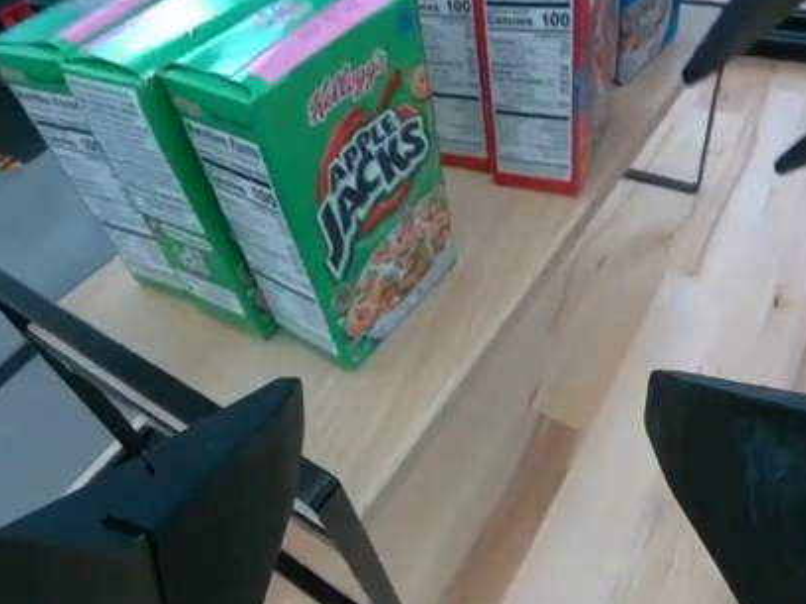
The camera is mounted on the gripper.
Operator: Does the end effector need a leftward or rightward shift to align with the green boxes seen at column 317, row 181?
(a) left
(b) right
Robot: a
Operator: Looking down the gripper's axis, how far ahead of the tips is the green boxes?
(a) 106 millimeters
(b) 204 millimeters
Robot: a
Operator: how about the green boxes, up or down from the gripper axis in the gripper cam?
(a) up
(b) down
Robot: a
